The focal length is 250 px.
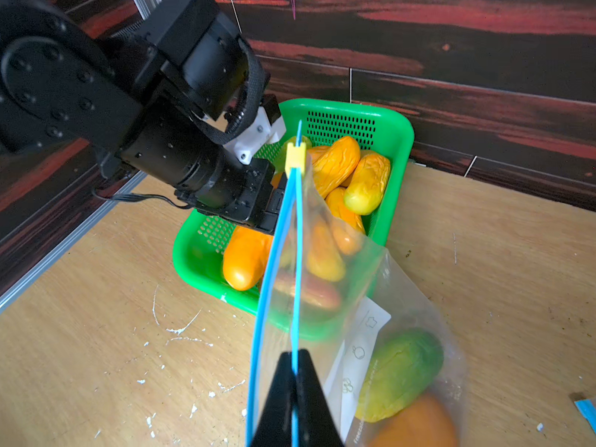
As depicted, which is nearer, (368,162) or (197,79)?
(197,79)

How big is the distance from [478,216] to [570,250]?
0.375ft

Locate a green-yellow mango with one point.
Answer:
(402,372)

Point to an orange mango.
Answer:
(418, 422)

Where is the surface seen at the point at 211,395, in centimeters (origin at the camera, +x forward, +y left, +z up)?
(32.0, 11.2, -20.6)

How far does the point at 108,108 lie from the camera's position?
142 millimetres

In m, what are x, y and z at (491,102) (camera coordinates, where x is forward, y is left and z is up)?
(0.356, -0.268, 0.157)

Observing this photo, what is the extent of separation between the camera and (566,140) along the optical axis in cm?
34.6

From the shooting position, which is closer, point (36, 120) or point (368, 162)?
point (36, 120)

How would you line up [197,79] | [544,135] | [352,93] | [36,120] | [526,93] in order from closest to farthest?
[36,120] < [197,79] < [526,93] < [544,135] < [352,93]

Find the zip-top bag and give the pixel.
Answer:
(352,293)

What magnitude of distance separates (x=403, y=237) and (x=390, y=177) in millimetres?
100

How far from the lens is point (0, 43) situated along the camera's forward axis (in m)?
0.108

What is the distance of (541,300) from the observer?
0.337m

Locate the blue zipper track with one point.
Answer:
(269, 272)

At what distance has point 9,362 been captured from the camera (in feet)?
1.228

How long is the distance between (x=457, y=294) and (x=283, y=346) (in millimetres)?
354

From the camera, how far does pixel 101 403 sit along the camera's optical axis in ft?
1.082

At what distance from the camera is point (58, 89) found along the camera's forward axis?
12.6 cm

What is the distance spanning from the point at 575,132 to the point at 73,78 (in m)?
0.520

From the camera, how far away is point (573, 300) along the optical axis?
33.1 centimetres

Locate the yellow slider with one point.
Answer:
(295, 155)
